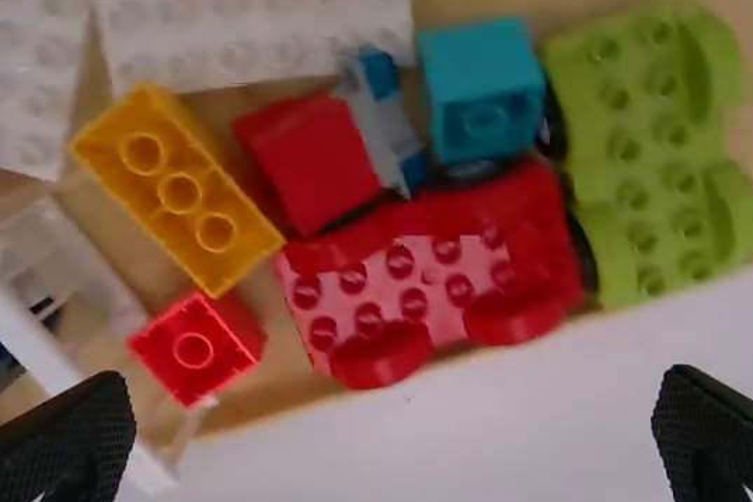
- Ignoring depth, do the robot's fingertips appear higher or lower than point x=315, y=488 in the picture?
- higher
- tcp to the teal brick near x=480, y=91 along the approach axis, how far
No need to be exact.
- 9 centimetres
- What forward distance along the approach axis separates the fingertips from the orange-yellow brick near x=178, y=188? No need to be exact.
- 9 centimetres
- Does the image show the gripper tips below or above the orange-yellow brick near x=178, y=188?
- below
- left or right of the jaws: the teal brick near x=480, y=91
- right
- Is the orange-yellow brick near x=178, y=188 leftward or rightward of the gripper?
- left
